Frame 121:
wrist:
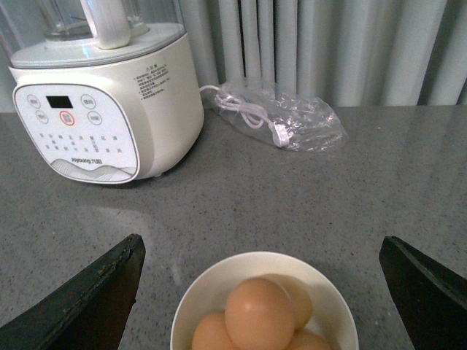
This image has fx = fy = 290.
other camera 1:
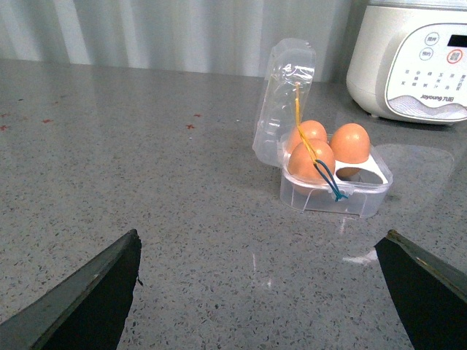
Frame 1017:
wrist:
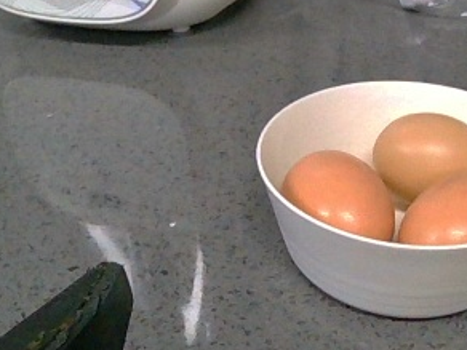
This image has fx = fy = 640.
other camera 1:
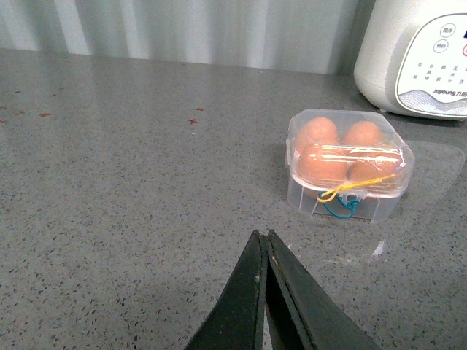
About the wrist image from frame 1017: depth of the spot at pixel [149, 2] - 42.4 cm
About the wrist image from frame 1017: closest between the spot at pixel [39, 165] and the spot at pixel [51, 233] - the spot at pixel [51, 233]
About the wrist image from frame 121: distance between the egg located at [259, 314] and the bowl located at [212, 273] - 6.9 cm
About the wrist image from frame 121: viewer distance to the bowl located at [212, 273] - 22.5 cm
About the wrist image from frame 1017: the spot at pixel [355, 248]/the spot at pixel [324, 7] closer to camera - the spot at pixel [355, 248]
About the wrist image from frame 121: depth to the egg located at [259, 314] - 16.3 cm
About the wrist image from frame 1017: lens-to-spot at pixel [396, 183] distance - 26.6 cm
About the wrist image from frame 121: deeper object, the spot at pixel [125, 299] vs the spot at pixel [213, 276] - the spot at pixel [213, 276]
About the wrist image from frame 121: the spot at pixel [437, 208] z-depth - 32.2 cm
